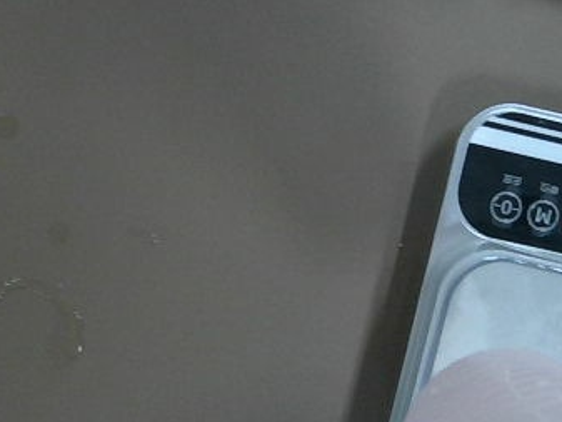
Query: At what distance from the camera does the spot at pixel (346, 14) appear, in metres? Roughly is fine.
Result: Around 0.30 metres.
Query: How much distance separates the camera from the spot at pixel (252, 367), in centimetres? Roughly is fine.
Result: It's 31 centimetres away.
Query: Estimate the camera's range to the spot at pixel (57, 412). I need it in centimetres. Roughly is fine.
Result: Depth: 32 centimetres.
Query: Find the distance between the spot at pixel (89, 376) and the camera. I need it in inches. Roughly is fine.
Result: 12 inches from the camera.
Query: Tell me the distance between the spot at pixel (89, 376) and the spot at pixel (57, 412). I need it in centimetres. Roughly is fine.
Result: 2 centimetres or so.
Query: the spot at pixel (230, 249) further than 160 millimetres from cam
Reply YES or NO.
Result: YES
